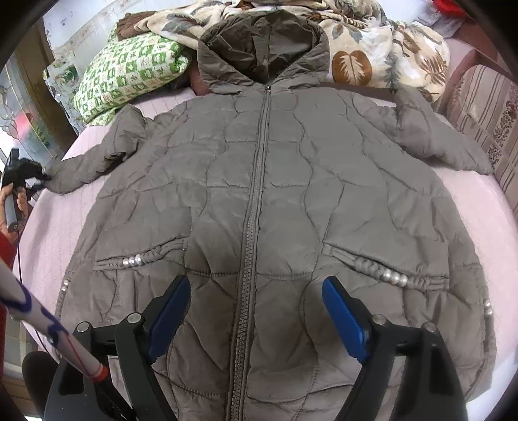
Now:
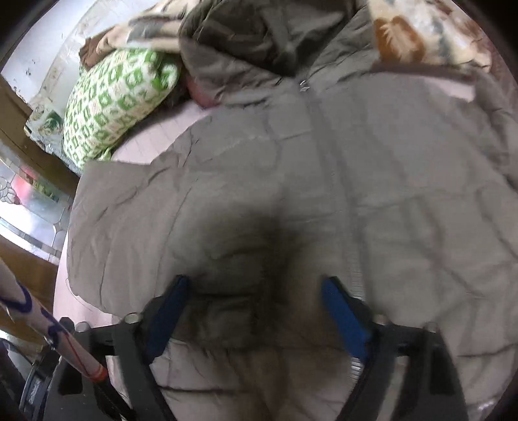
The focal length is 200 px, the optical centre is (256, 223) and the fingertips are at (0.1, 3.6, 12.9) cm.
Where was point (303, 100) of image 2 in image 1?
[262, 95]
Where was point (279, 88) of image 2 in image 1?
[251, 87]
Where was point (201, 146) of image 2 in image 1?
[191, 110]
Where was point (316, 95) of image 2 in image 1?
[271, 94]
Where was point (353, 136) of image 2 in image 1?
[282, 115]
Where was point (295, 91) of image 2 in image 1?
[260, 90]
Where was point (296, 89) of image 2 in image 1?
[261, 90]
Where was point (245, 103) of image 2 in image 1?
[226, 93]
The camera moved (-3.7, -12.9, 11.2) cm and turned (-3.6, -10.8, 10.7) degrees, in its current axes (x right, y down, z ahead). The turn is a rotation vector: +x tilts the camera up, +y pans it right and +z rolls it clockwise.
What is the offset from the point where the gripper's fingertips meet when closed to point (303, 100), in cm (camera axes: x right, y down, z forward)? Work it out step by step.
Match in image 1: (262, 95)
Lens distortion: too large to triangulate
Estimated depth ≈ 22.4 cm
Right of the camera ≈ 6.3 cm
Down from the camera ≈ -16.4 cm
Offset = (right, down, depth) - fingertips = (6.3, -16.4, 22.4) - (0.1, 3.6, 12.9) = (6.2, -20.0, 9.5) cm
Between the fingers? no
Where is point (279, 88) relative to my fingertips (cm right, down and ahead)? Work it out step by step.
Match in image 1: (251, 87)
Lens distortion: too large to triangulate
Estimated depth ≈ 24.6 cm
Right of the camera ≈ 3.5 cm
Down from the camera ≈ -20.0 cm
Offset = (right, down, depth) - fingertips = (3.5, -20.0, 24.6) - (0.1, 3.6, 12.9) = (3.4, -23.6, 11.7) cm
Between the fingers? no
